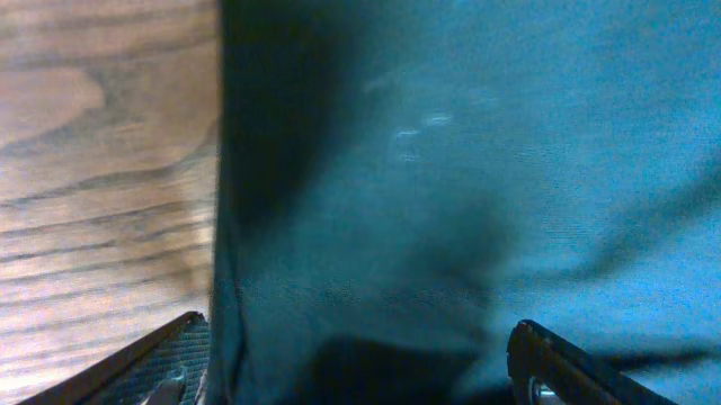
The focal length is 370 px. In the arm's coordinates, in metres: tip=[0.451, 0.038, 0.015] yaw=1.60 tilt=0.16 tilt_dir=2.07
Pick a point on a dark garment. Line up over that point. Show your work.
Dark garment: pixel (471, 169)
Where the gripper would land: (350, 292)
Offset right in the picture ≈ 0.033 m
Offset up in the picture ≈ 0.038 m
Picture right, in the arm's axes = (cos(yaw), sin(yaw)) = (cos(1.60), sin(1.60)) = (-0.029, 1.000)
Picture up, in the arm's axes = (-sin(yaw), cos(yaw)) = (-1.000, -0.029)
Move = offset right × picture right + offset up × picture up = 0.033 × (-0.029, 1.000) + 0.038 × (-1.000, -0.029) = (-0.039, 0.032) m
New position = tip + move = (0.451, 0.038) + (-0.039, 0.032) = (0.412, 0.070) m
Length of the move = √((-0.039)² + 0.032²) = 0.050 m
Lined up before the move (within 0.02 m)? 0.050 ≥ 0.02, so no
